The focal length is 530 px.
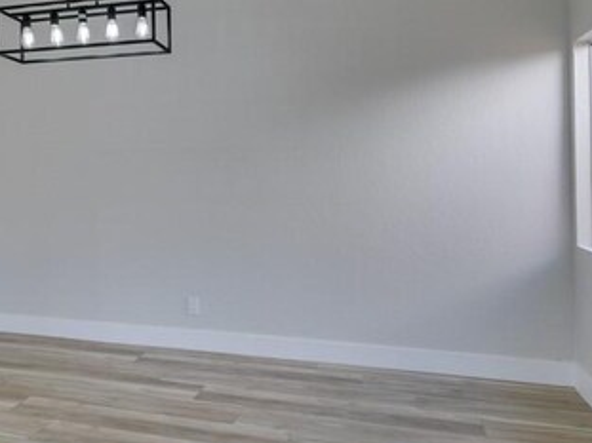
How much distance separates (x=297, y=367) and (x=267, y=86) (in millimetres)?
1987

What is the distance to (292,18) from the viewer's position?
372 centimetres

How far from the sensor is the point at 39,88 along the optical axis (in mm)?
4014

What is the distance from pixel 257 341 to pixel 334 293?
0.66m

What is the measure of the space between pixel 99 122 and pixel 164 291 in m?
1.44

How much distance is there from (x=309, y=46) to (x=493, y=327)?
2.24 meters

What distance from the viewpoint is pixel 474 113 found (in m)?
3.63

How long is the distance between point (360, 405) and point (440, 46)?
7.64 feet

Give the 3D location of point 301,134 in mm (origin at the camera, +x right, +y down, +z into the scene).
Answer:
(18, -636, 3788)

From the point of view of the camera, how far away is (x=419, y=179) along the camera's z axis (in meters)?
3.71

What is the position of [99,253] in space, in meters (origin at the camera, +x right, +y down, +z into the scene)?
(-1.58, 0.26, 4.06)

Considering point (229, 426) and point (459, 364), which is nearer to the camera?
point (229, 426)

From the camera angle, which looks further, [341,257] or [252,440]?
[341,257]

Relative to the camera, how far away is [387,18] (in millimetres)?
3649

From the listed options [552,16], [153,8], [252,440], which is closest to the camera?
[153,8]

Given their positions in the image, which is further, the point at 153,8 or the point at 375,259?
the point at 375,259

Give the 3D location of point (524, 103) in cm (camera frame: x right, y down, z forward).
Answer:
(141, -77, 359)

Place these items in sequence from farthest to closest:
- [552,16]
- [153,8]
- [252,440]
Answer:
1. [552,16]
2. [252,440]
3. [153,8]

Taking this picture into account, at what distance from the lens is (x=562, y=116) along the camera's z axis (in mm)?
3560

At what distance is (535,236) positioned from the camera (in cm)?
365

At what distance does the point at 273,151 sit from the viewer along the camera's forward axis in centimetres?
382

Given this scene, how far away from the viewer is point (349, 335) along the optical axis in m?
3.86

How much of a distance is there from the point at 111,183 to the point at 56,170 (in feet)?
1.70
